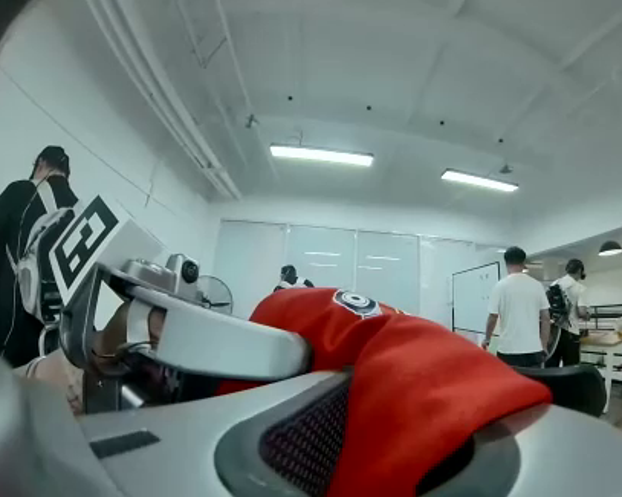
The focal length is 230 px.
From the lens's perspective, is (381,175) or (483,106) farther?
(381,175)

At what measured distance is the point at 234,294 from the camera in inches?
146.21

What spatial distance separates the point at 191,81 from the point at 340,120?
6.923 ft

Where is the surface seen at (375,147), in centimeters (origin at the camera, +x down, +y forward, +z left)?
(-165.0, 345.3, -98.3)

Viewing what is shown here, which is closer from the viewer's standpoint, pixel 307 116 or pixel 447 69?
pixel 447 69

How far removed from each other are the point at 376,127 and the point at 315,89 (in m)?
1.009

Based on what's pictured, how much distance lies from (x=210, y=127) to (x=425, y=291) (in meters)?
4.435

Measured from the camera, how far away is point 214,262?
383.1cm

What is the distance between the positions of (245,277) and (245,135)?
7.391 feet

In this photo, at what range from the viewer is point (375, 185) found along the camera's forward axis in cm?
396.6

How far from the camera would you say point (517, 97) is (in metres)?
1.923

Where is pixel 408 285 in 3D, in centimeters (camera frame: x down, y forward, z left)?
(63.5, 363.2, -164.0)

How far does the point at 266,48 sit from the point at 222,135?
1635 millimetres

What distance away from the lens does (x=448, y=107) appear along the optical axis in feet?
8.202

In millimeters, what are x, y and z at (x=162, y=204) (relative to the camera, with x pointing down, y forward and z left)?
(-581, 2980, 2010)

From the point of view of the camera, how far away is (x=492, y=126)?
2.513m

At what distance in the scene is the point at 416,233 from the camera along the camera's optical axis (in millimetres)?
3788

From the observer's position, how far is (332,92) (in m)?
2.764

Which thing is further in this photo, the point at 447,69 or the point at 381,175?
the point at 381,175

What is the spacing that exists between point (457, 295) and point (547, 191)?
270.8 cm

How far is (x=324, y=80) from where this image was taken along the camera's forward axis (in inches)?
102.59
